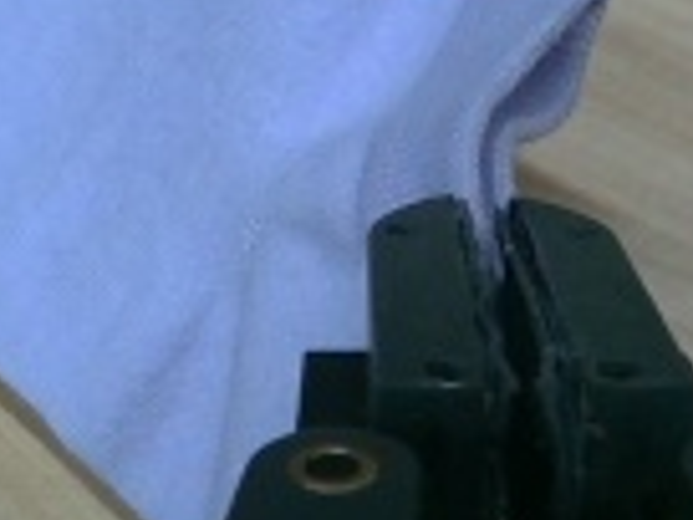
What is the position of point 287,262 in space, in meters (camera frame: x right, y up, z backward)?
(-0.007, 0.000, -0.141)

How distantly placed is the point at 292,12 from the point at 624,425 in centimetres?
10.6

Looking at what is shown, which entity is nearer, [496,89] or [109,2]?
[496,89]

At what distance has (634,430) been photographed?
7.5 cm

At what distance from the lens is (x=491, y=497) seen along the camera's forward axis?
0.257ft

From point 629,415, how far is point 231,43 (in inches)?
4.27

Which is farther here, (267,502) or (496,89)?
(496,89)

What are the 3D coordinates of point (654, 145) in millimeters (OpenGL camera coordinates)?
(47, 17, -167)

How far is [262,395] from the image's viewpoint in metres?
0.134

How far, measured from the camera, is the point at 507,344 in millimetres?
94

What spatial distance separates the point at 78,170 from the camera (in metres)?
0.172

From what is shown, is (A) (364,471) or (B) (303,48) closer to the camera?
(A) (364,471)

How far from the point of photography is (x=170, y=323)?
0.509 ft

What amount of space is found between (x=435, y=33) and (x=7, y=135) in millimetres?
71

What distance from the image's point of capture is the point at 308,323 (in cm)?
13.3

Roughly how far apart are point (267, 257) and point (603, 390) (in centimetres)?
7.6

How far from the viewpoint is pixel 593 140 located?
0.169 m

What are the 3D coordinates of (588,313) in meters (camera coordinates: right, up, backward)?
(0.019, -0.004, -0.085)

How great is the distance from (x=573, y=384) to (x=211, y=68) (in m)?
0.104

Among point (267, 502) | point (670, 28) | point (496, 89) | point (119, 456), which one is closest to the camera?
point (267, 502)

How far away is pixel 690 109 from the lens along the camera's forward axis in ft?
0.551

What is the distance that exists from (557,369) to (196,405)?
7.6cm

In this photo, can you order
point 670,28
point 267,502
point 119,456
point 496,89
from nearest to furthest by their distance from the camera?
point 267,502 < point 496,89 < point 119,456 < point 670,28
